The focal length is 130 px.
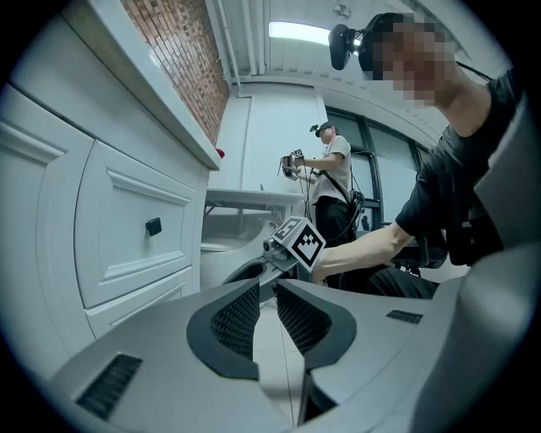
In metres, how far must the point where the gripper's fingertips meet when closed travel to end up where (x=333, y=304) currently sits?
0.058

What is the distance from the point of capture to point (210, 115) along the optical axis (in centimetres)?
110.9

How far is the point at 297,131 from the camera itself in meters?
1.344

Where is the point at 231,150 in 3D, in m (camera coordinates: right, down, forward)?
(-0.439, -0.719, 1.330)

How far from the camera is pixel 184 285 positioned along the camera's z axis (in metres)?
0.283

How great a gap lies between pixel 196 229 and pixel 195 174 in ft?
0.541

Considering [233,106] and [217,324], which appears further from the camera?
[233,106]

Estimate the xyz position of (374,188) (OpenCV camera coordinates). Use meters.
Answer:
(1.757, -0.434, 1.759)

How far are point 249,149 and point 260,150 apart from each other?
12.4 centimetres

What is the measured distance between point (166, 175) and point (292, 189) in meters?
1.177

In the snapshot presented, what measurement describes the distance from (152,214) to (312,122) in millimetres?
1807

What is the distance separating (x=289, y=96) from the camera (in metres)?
1.389

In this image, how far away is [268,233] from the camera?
0.791 m

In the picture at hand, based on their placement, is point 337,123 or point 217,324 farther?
point 337,123

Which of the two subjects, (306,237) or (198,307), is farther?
(306,237)

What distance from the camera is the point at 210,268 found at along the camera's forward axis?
62.5 cm

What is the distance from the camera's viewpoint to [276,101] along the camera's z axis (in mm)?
1380

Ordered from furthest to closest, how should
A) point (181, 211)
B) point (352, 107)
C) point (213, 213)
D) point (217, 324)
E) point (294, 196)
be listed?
point (352, 107) → point (213, 213) → point (294, 196) → point (181, 211) → point (217, 324)

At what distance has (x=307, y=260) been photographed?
7.44 inches

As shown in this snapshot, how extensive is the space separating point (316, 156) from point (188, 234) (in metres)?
1.433

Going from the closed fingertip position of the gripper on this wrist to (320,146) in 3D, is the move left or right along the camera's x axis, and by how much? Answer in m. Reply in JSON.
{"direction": "right", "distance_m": 0.585}

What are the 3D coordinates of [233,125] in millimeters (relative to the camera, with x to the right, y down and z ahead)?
(-444, -1092, 1356)

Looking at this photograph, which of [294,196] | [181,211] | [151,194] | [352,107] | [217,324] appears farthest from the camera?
[352,107]

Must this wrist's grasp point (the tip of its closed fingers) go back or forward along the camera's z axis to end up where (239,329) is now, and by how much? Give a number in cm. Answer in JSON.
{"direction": "back", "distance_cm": 3.8}

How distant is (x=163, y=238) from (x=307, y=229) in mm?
294

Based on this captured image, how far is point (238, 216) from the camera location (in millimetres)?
1252

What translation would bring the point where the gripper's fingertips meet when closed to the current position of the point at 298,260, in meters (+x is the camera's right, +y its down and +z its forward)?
(0.036, 0.016, 0.073)
